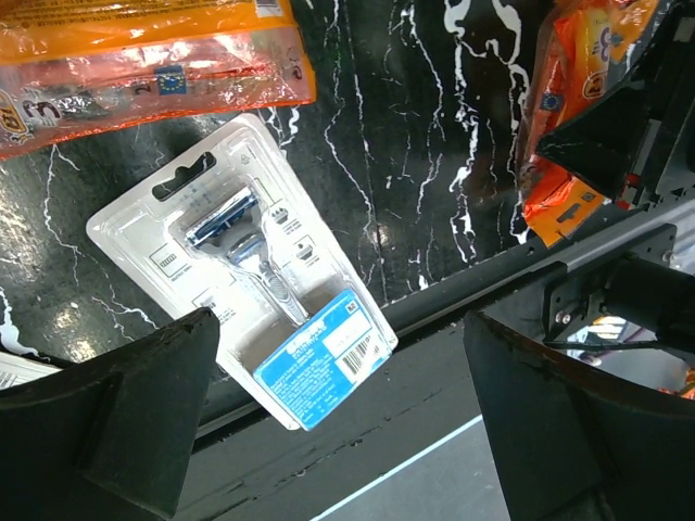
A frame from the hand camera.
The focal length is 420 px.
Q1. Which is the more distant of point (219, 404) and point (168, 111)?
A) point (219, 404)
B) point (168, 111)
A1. A) point (219, 404)

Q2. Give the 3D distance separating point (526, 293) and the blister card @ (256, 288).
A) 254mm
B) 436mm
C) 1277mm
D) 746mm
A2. A) 254mm

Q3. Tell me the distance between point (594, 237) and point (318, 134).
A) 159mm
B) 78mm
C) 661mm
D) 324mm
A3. D) 324mm

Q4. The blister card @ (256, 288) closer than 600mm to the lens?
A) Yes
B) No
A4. A) Yes

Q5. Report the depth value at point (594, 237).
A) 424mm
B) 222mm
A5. A) 424mm

